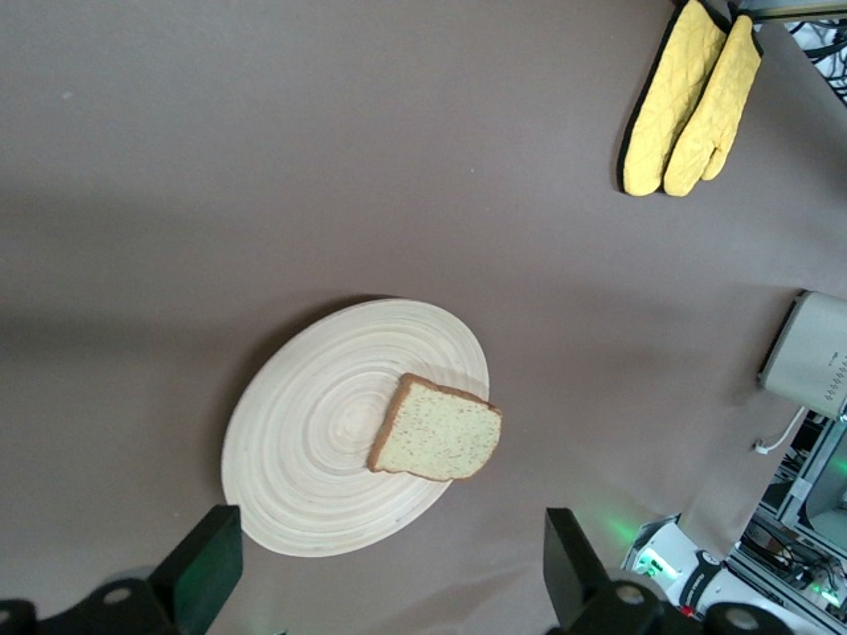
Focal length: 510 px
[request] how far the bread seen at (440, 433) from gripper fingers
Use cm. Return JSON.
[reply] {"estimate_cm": 41.8}
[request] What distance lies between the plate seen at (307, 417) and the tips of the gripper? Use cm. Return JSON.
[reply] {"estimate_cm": 36.0}
